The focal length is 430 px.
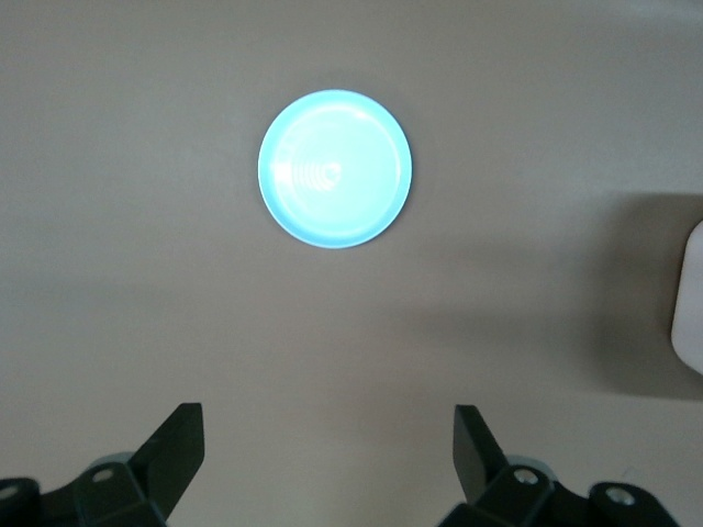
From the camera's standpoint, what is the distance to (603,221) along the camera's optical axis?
51.4 cm

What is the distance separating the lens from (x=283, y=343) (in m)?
0.56

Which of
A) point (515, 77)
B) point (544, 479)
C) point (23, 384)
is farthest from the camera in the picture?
point (23, 384)

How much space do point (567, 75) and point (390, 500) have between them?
591 mm

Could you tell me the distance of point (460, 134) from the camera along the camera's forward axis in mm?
511

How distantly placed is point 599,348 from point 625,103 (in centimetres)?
29.8

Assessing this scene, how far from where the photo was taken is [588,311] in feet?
1.74

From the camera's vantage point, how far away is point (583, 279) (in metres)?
0.53

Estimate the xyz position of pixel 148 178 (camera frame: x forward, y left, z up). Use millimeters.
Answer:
(545, 266, 116)

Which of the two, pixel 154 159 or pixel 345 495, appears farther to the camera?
pixel 345 495

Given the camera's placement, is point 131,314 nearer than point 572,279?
No

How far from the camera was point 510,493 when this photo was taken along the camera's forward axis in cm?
9.9

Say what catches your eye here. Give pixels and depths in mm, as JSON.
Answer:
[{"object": "light blue plate", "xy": [335, 168], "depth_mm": 523}]

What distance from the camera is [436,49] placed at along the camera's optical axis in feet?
1.64

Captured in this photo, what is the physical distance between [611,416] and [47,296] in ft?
2.53

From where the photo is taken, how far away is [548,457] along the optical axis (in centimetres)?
56.3

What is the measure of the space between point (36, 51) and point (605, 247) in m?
0.75

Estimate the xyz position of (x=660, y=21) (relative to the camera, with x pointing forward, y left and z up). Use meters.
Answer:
(0.479, -0.346, 0.279)
